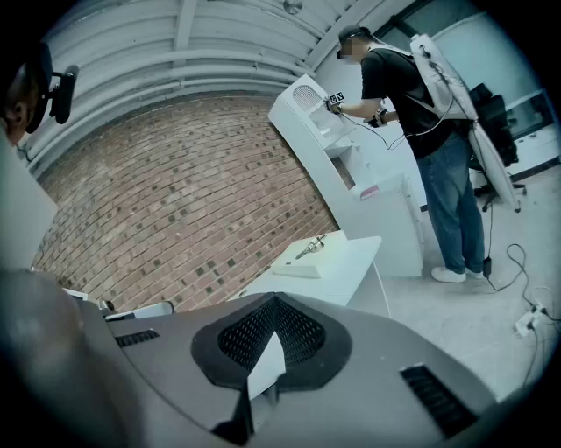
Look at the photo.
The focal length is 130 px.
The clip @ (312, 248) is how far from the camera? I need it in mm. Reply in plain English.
The distance from the camera to the clip @ (312, 248) is 532 mm.

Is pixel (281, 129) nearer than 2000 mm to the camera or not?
yes

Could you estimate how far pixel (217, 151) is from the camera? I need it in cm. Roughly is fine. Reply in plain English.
Pixel (217, 151) has a depth from the camera of 86 cm.

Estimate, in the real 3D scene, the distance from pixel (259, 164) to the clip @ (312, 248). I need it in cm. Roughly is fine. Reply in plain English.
The direct distance between pixel (259, 164) and the clip @ (312, 248) works out to 82 cm.

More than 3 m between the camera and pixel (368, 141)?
no

